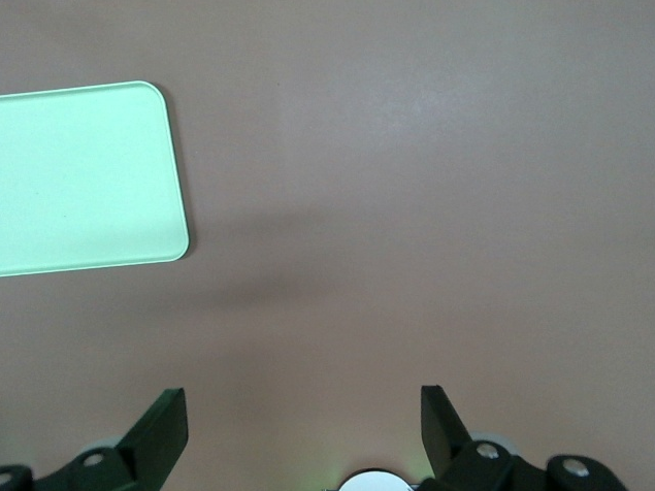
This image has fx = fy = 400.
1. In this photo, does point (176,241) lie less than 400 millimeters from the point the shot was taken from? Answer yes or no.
no
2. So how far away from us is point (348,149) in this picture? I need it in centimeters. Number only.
58.5
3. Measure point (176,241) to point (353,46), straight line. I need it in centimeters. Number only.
38.7
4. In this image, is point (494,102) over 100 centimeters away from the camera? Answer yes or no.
no
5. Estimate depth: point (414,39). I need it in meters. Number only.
0.549
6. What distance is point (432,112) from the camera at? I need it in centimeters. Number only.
57.0
